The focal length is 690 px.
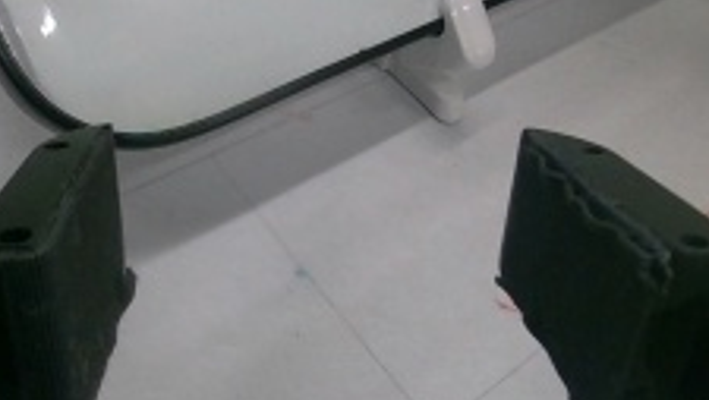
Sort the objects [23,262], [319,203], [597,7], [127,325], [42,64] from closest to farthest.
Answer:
[23,262] → [42,64] → [127,325] → [319,203] → [597,7]

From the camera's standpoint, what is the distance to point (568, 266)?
0.099 metres

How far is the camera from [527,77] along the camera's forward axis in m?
0.238

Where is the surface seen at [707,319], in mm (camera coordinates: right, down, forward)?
(41, 14, 84)

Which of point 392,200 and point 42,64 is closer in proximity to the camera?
point 42,64

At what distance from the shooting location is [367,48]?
0.177 m

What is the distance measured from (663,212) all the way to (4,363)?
0.271ft

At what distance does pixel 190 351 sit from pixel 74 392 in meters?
0.072

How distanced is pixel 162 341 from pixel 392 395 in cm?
5.4

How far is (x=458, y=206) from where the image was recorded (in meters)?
0.197

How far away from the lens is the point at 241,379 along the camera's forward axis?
0.150 meters

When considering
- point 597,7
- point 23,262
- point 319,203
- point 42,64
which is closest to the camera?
point 23,262

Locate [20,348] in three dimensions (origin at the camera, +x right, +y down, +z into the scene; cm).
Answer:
(-3.9, 1.7, 7.5)

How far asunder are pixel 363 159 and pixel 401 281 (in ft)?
0.133

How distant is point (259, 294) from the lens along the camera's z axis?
0.164 meters

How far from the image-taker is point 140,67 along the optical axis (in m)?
0.142

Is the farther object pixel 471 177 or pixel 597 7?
pixel 597 7

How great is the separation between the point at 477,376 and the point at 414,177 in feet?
0.197

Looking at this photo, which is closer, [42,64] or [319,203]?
[42,64]

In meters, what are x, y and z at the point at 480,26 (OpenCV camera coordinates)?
(0.033, -0.047, 0.193)

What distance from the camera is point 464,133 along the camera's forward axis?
0.705 ft

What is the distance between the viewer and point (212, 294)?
0.527 feet

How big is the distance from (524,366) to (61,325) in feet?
0.407
